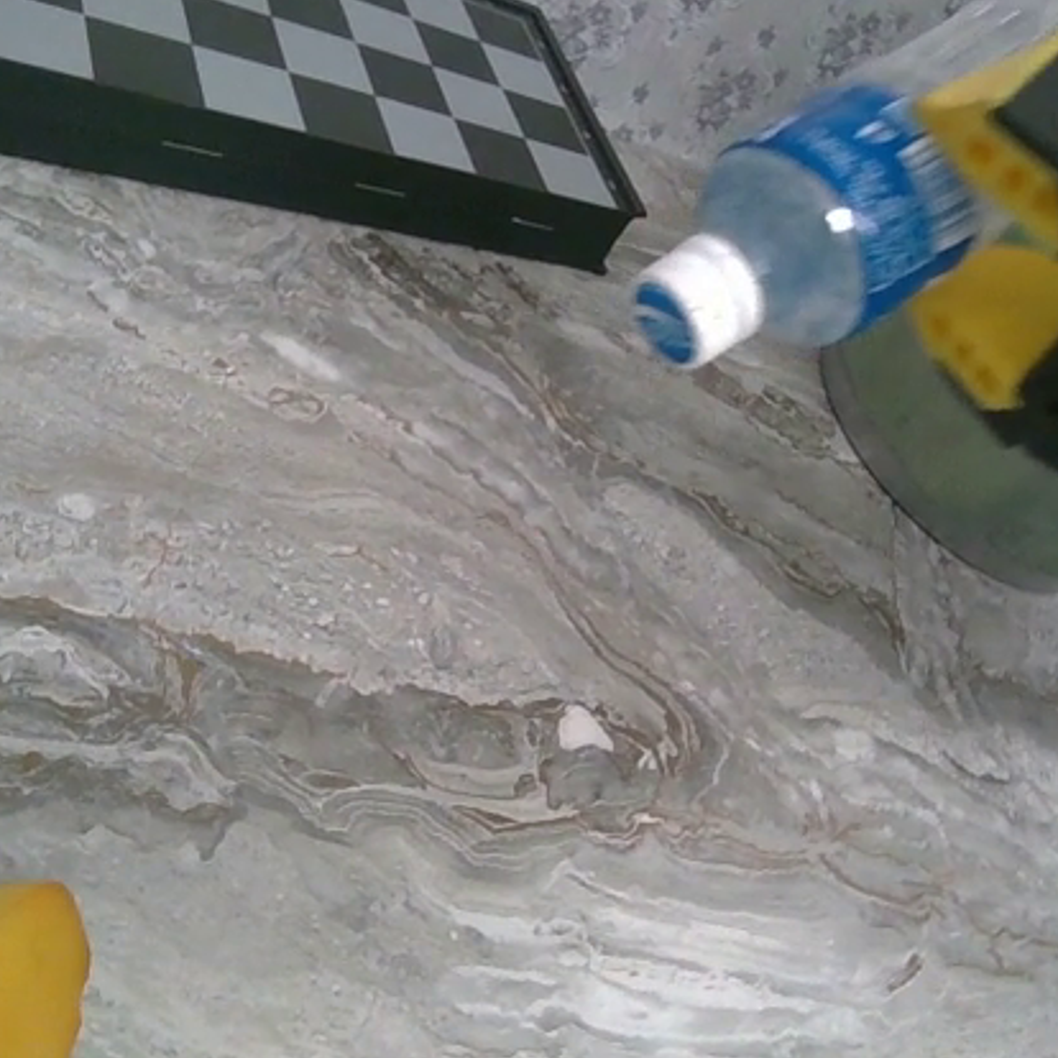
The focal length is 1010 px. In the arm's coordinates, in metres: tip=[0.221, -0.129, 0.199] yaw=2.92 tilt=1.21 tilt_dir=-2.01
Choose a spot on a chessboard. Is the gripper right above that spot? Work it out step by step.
Chessboard: pixel (341, 83)
Going straight down, the gripper lands: below the image
Error right in the image ≈ -0.042 m
Error up in the image ≈ 0.405 m
Image right, in the arm's axes = (cos(yaw), sin(yaw)) = (cos(2.92), sin(2.92)) = (-0.976, 0.220)
Image up, in the arm's axes = (-sin(yaw), cos(yaw)) = (-0.220, -0.976)
Move = error right × image right + error up × image up = -0.042 × (-0.976, 0.220) + 0.405 × (-0.220, -0.976) = (-0.048, -0.405) m
Goal = tip + move = (0.221, -0.129) + (-0.048, -0.405) = (0.173, -0.534) m
Distance to move = √((-0.048)² + (-0.405)²) = 0.408 m
Lined up (within 0.02 m)? 0.408 ≥ 0.02, so no
